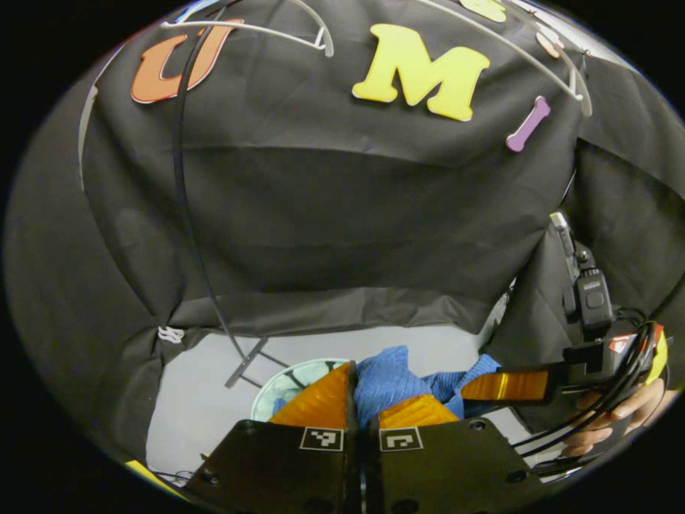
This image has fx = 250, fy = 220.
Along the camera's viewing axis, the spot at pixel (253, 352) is 94.3 centimeters out.
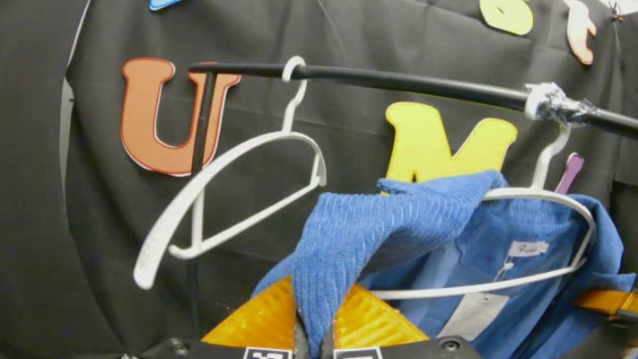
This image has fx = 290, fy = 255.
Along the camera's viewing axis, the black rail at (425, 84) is 19.5 centimeters out.
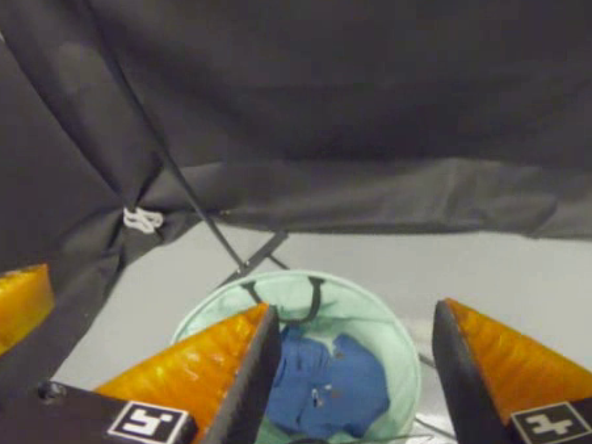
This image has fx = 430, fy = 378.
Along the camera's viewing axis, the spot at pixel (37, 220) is 100.0 centimeters out.
